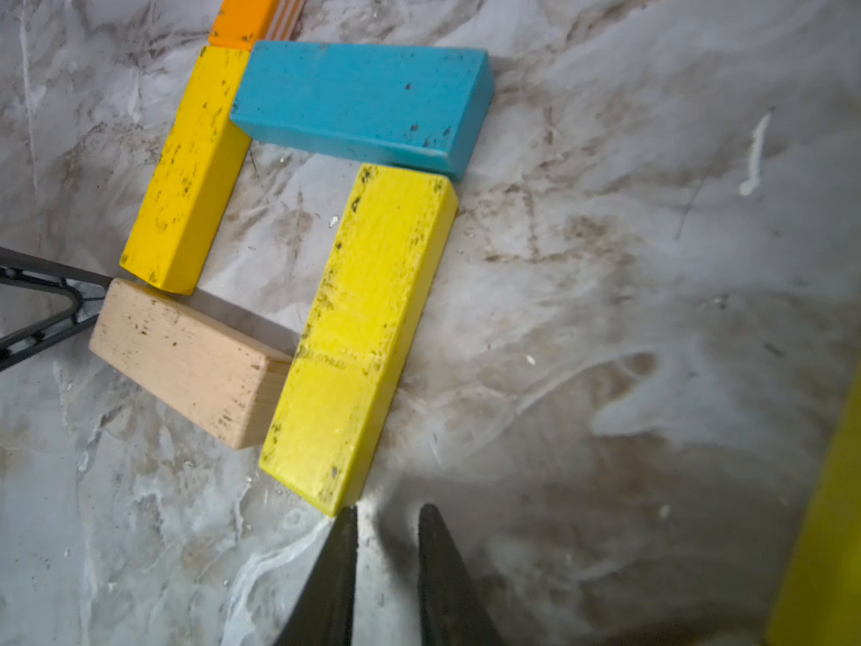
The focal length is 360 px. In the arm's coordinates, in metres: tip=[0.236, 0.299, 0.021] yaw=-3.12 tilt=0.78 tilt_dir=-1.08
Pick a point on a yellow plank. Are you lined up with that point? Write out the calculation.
Yellow plank: pixel (391, 238)
Where the gripper would land if it went straight down: (400, 520)
Offset right in the image ≈ 0.005 m (measured in the arm's xy plane; from this camera angle, the point appears left of the landing spot)
Offset up in the image ≈ 0.071 m
Image right, in the arm's axes = (cos(yaw), sin(yaw)) = (cos(-3.12), sin(-3.12)) = (-1.000, -0.022)
Image up, in the arm's axes = (-sin(yaw), cos(yaw)) = (0.022, -1.000)
Move = offset right * image right + offset up * image up = 0.005 * (-1.000, -0.022) + 0.071 * (0.022, -1.000) = (-0.003, -0.071) m
New position = tip + move = (0.236, 0.299) + (-0.003, -0.071) = (0.233, 0.228) m
Length of the move = sqrt((-0.003)^2 + (-0.071)^2) = 0.071 m
Lined up (within 0.02 m)? 0.071 >= 0.02, so no
